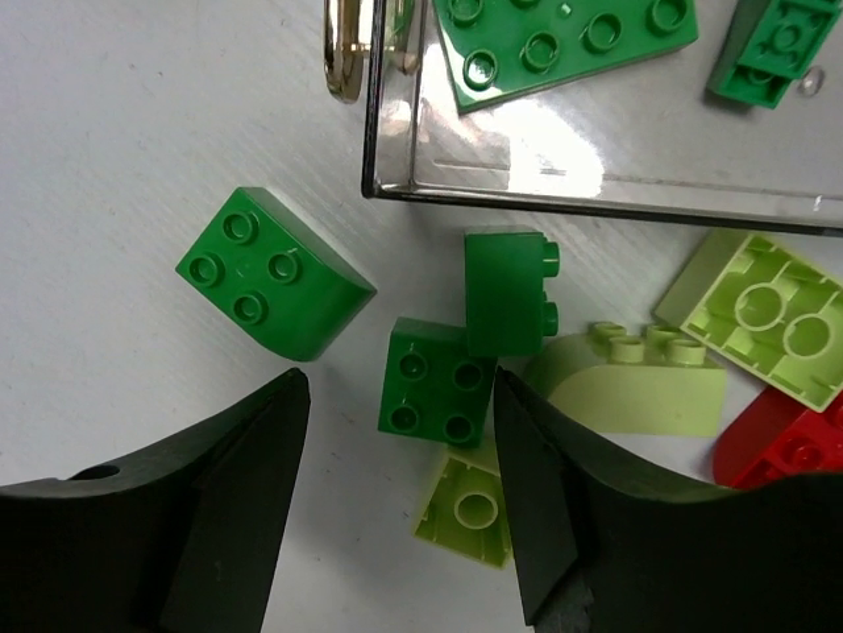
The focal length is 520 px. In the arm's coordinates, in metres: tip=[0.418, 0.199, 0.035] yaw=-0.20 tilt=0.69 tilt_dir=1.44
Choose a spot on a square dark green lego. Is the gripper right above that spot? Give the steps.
Square dark green lego: pixel (434, 376)
Where the gripper would land: (400, 381)
Gap right in the picture ≈ 0.010 m
Gap up in the picture ≈ 0.002 m
Picture right, in the arm's axes = (cos(yaw), sin(yaw)) = (cos(-0.20), sin(-0.20)) = (0.980, -0.199)
Picture up, in the arm's axes = (-sin(yaw), cos(yaw)) = (0.199, 0.980)
Move = gap right × picture right + gap up × picture up = 0.010 × (0.980, -0.199) + 0.002 × (0.199, 0.980) = (0.010, 0.000) m
Goal = tip + move = (0.418, 0.199) + (0.010, 0.000) = (0.428, 0.199) m
Distance to move = √(0.010² + 0.000²) = 0.010 m
Lined up (within 0.02 m)? 0.010 < 0.02, so yes
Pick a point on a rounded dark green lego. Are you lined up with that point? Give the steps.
Rounded dark green lego: pixel (274, 271)
Where the gripper would land: (400, 381)
Gap right in the picture ≈ -0.035 m
Gap up in the picture ≈ 0.031 m
Picture right, in the arm's axes = (cos(yaw), sin(yaw)) = (cos(-0.20), sin(-0.20)) = (0.980, -0.199)
Picture up, in the arm's axes = (-sin(yaw), cos(yaw)) = (0.199, 0.980)
Move = gap right × picture right + gap up × picture up = -0.035 × (0.980, -0.199) + 0.031 × (0.199, 0.980) = (-0.028, 0.037) m
Goal = tip + move = (0.418, 0.199) + (-0.028, 0.037) = (0.390, 0.236) m
Distance to move = √((-0.028)² + 0.037²) = 0.046 m
Lined up (within 0.02 m)? 0.046 ≥ 0.02, so no
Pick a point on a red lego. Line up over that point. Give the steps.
Red lego: pixel (779, 455)
Where the gripper would land: (400, 381)
Gap right in the picture ≈ 0.111 m
Gap up in the picture ≈ -0.020 m
Picture right, in the arm's axes = (cos(yaw), sin(yaw)) = (cos(-0.20), sin(-0.20)) = (0.980, -0.199)
Picture up, in the arm's axes = (-sin(yaw), cos(yaw)) = (0.199, 0.980)
Move = gap right × picture right + gap up × picture up = 0.111 × (0.980, -0.199) + (-0.020) × (0.199, 0.980) = (0.105, -0.042) m
Goal = tip + move = (0.418, 0.199) + (0.105, -0.042) = (0.523, 0.157) m
Distance to move = √(0.105² + (-0.042)²) = 0.113 m
Lined up to begin with (within 0.02 m)? 0.113 ≥ 0.02, so no
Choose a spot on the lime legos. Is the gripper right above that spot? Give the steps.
Lime legos: pixel (626, 376)
Where the gripper would land: (400, 381)
Gap right in the picture ≈ 0.060 m
Gap up in the picture ≈ 0.006 m
Picture right, in the arm's axes = (cos(yaw), sin(yaw)) = (cos(-0.20), sin(-0.20)) = (0.980, -0.199)
Picture up, in the arm's axes = (-sin(yaw), cos(yaw)) = (0.199, 0.980)
Move = gap right × picture right + gap up × picture up = 0.060 × (0.980, -0.199) + 0.006 × (0.199, 0.980) = (0.060, -0.006) m
Goal = tip + move = (0.418, 0.199) + (0.060, -0.006) = (0.478, 0.193) m
Distance to move = √(0.060² + (-0.006)²) = 0.060 m
Lined up (within 0.02 m)? 0.060 ≥ 0.02, so no
